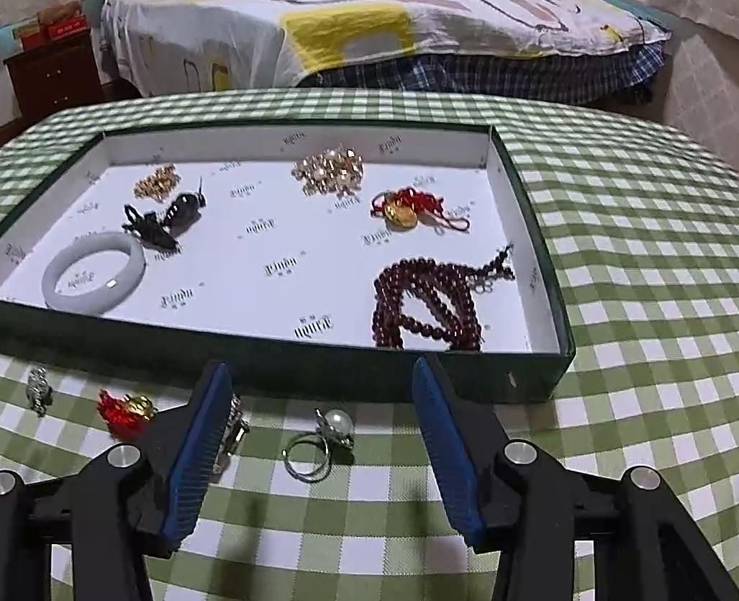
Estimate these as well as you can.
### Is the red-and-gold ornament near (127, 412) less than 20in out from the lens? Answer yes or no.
yes

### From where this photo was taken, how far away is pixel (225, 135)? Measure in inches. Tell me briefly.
Roughly 12.6in from the viewpoint.

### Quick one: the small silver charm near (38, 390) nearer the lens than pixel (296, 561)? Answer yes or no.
no

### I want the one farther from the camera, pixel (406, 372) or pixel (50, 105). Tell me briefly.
Probably pixel (50, 105).

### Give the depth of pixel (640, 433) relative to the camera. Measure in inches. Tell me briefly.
Estimated at 6.5in.

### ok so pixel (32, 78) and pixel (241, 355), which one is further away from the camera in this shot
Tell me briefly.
I'd go with pixel (32, 78).

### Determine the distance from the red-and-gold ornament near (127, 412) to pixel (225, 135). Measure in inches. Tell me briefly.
Around 9.5in.

